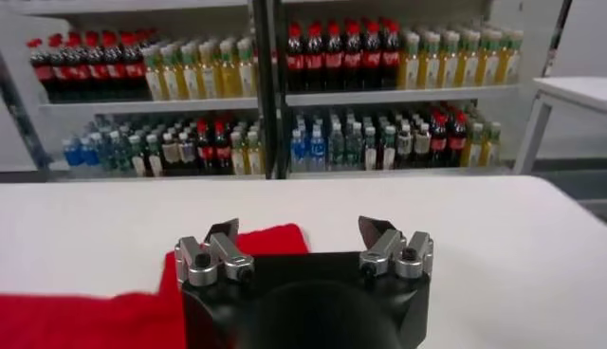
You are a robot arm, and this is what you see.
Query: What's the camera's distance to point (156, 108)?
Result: About 1.167 m
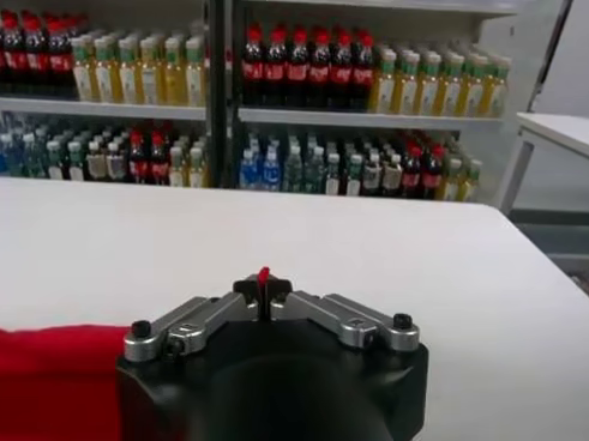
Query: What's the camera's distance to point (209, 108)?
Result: About 1.195 m
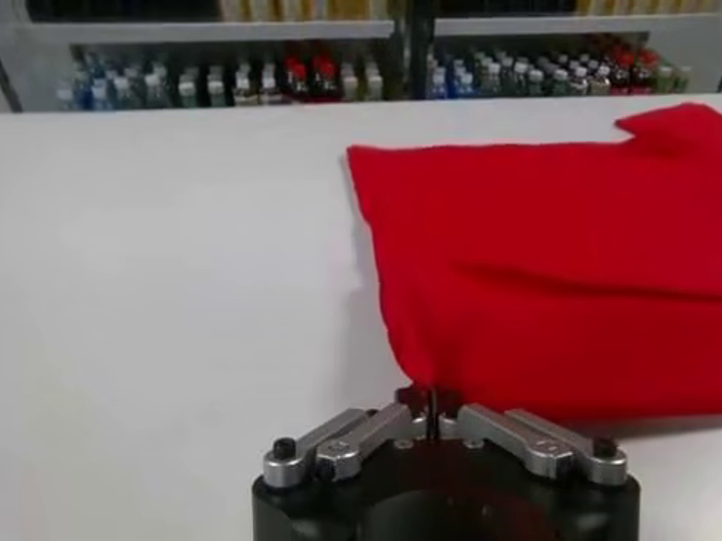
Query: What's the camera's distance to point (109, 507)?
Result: About 0.230 m
